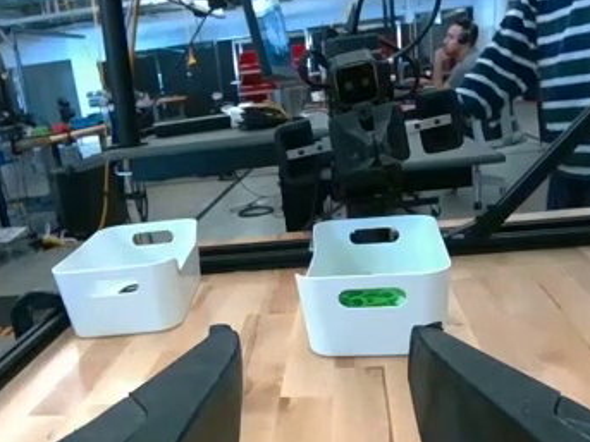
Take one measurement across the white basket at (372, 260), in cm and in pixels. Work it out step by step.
True span ≈ 12.7 cm
Edges: (300, 291), (448, 282)
Apparent span = √((448 − 300)² + (291 − 282)²) = 148 px
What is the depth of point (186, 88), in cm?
430.2
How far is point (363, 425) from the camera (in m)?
0.411
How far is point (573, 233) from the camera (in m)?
0.720
